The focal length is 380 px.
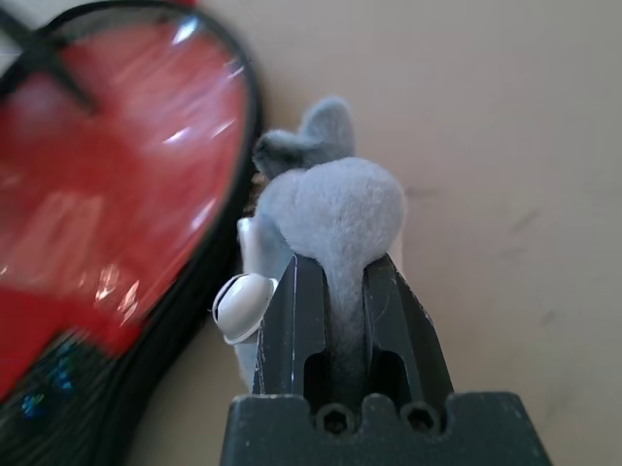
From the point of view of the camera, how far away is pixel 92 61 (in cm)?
21.8

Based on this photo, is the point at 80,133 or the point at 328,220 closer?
the point at 328,220

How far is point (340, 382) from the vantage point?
0.09 meters

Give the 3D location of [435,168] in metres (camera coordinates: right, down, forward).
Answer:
(0.062, -0.031, 0.180)

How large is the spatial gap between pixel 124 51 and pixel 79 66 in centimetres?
2.9

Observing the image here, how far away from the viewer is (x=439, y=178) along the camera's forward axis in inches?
7.02

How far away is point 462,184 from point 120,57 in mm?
197

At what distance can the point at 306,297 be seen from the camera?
3.38 inches

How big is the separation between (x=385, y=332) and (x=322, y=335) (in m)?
0.01

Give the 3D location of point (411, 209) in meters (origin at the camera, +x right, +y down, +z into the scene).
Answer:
(0.049, -0.011, 0.177)

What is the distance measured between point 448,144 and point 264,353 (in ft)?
0.48

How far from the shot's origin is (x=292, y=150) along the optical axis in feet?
0.40

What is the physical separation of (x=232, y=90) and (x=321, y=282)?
5.36 inches

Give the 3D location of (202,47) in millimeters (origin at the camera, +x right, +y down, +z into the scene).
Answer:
(-55, -101, 205)

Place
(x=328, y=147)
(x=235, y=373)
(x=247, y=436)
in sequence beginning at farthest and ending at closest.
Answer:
(x=235, y=373), (x=328, y=147), (x=247, y=436)

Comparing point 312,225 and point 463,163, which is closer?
point 312,225

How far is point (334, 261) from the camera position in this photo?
0.09 metres

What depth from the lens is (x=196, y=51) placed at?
8.08 inches

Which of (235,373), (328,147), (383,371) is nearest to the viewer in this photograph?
(383,371)

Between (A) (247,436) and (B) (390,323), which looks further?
(B) (390,323)

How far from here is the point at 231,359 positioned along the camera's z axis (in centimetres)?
17.0

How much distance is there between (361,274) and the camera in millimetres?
94
